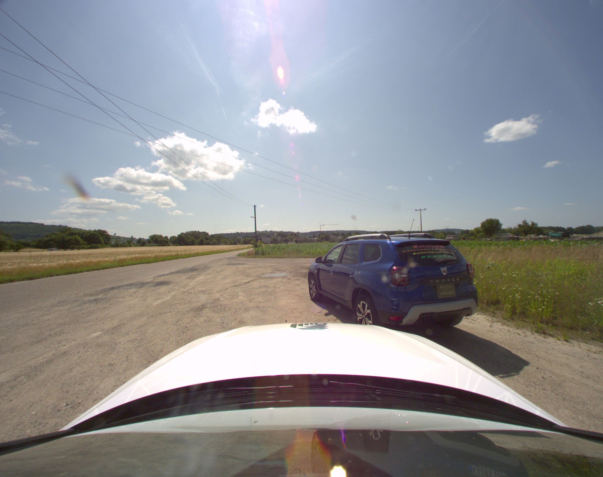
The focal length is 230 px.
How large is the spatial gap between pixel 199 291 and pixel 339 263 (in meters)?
5.26

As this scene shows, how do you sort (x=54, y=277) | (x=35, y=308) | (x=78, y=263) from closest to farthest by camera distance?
(x=35, y=308) < (x=54, y=277) < (x=78, y=263)

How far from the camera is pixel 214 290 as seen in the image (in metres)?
7.65

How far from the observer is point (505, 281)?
18.5 feet

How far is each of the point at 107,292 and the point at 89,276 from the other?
5486mm

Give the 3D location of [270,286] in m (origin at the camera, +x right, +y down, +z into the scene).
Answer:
(-1.27, 1.73, 8.08)

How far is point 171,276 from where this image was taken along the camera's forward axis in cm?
1051

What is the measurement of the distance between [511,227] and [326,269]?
81.5 metres

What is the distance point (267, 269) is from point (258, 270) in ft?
1.86

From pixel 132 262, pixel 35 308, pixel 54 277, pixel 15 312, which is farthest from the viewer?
pixel 132 262

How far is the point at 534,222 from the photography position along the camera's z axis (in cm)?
6257

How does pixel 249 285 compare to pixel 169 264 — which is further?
pixel 169 264

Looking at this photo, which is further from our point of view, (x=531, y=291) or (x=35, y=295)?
(x=35, y=295)

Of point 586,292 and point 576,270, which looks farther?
point 576,270

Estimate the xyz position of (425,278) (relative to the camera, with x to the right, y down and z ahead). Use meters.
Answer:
(1.71, 0.58, 3.23)

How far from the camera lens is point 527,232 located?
63372 millimetres

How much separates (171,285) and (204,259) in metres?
14.0

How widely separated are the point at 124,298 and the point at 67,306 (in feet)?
3.79

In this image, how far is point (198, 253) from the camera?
32000mm

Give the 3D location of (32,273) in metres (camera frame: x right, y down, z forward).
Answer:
(-13.70, 1.79, 11.30)

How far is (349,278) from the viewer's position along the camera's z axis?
420 centimetres

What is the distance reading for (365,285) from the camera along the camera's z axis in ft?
11.5

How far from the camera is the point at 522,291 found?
5.20 metres
